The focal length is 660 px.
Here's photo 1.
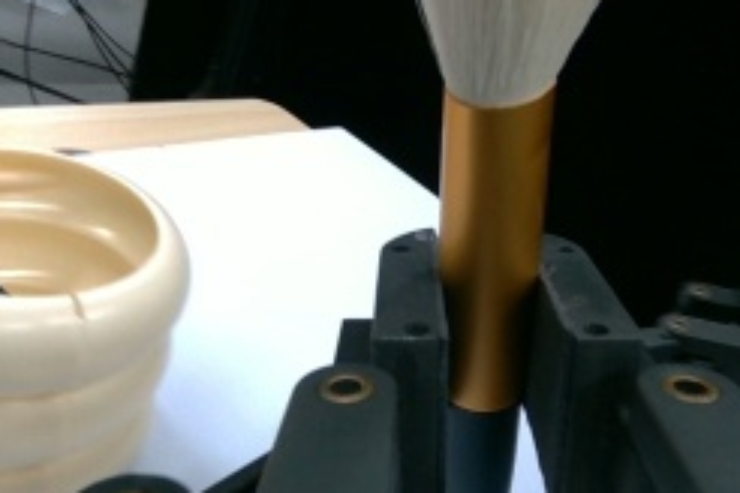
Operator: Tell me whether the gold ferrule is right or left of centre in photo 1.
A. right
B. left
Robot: A. right
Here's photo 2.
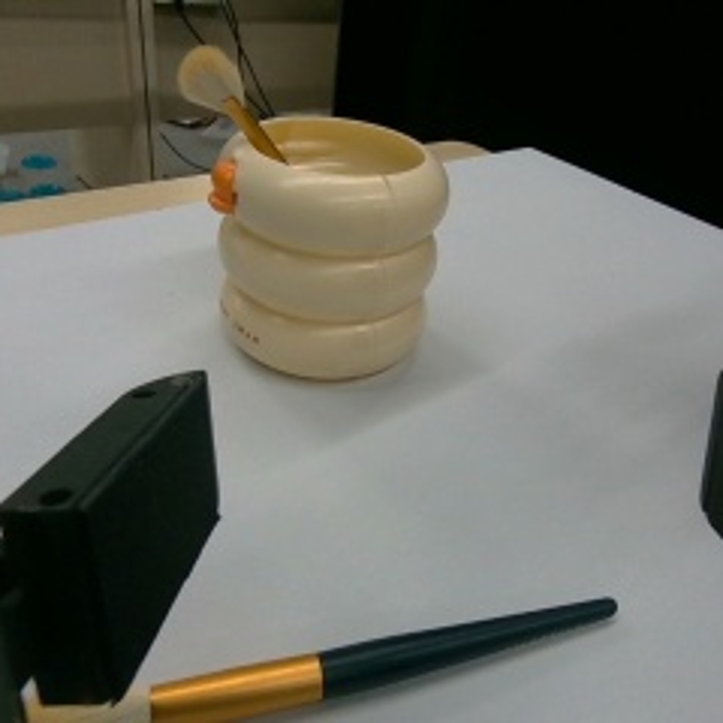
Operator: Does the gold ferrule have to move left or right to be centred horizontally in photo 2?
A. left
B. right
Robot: B. right
